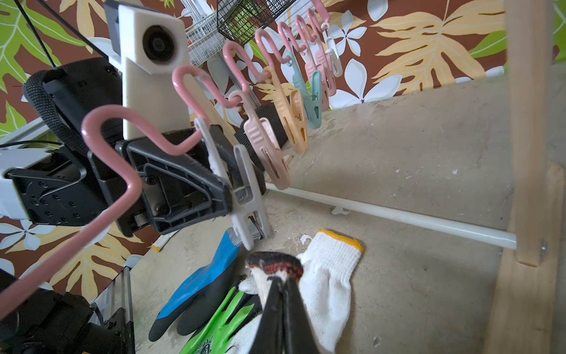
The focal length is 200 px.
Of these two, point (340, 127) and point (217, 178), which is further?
point (340, 127)

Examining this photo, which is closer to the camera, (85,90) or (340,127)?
(85,90)

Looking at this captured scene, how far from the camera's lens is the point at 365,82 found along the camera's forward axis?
541 mm

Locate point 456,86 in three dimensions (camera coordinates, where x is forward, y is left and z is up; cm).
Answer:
(38.5, -34.0, 16.2)

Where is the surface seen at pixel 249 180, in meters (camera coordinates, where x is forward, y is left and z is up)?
(0.120, 0.019, -0.002)

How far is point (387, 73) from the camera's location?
1.613 ft

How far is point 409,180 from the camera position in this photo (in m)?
0.300

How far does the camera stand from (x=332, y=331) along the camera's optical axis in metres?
0.210

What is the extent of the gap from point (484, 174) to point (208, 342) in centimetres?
42.9

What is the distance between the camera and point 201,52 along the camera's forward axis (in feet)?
1.938

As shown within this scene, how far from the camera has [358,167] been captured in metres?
0.379

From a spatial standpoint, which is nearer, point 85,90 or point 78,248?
point 78,248

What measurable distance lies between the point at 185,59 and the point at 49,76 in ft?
0.413

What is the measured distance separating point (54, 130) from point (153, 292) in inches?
16.55

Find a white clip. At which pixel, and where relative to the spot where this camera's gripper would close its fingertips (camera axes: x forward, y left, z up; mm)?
[249, 177], offset (25, 20, 50)

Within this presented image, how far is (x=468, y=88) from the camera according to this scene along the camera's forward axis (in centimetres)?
36.6

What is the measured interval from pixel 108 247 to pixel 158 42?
0.728m

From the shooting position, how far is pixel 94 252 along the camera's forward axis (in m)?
0.597
